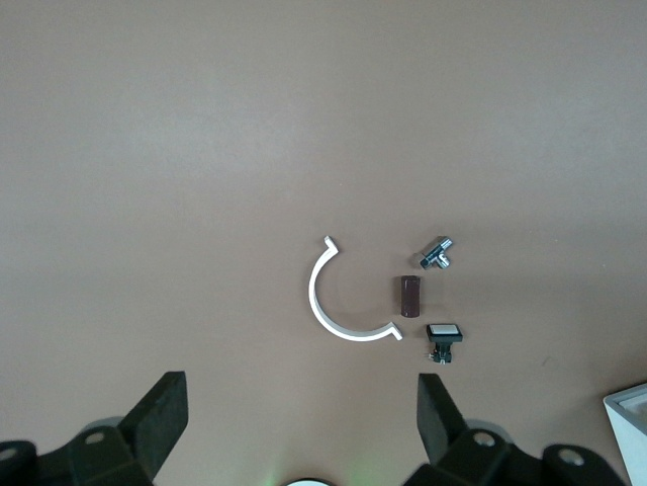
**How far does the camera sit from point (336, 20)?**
Roughly 560mm.

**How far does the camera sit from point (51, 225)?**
Roughly 640mm.

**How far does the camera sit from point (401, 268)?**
Roughly 622mm.

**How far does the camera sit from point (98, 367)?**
Roughly 684mm.

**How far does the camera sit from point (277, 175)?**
Roughly 605mm.

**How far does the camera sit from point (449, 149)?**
Roughly 584mm.

